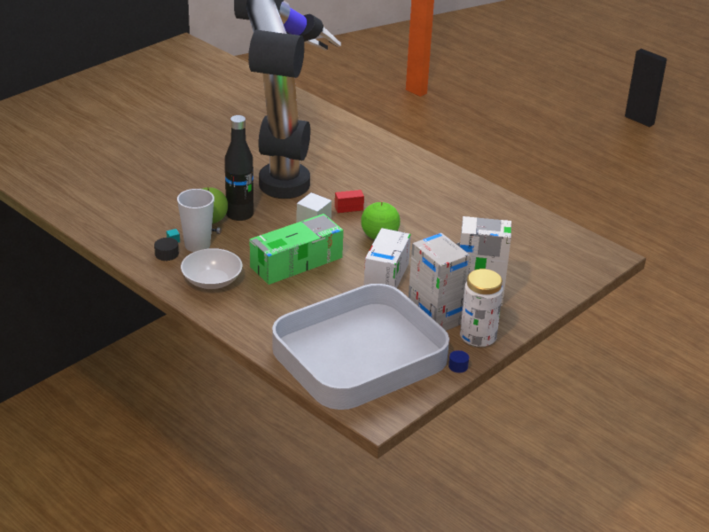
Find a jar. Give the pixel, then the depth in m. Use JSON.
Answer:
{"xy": [481, 308], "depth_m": 2.344}

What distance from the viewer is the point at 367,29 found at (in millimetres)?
5682

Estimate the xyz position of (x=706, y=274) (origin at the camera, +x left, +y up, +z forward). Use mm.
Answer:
(-1165, -28, 4211)

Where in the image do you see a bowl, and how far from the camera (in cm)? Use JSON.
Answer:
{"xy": [211, 268], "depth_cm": 257.3}

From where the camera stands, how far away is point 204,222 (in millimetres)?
2584

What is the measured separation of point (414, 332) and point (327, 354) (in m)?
0.18

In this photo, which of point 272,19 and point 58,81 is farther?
point 58,81

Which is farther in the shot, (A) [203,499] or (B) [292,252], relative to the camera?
(A) [203,499]

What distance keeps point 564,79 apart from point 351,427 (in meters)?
3.43

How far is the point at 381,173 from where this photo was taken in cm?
291.2

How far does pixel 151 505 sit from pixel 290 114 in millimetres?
1167

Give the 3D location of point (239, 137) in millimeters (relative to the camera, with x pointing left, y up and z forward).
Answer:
(237, 265, 2630)

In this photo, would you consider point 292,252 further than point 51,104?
No

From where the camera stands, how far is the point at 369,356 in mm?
2363

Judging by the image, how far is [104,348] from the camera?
3787mm

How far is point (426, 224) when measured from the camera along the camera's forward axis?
2742mm

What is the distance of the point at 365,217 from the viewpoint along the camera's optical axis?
8.702 feet

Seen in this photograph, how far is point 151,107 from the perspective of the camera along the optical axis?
3.13 metres

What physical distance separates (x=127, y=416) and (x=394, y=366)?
4.641 feet
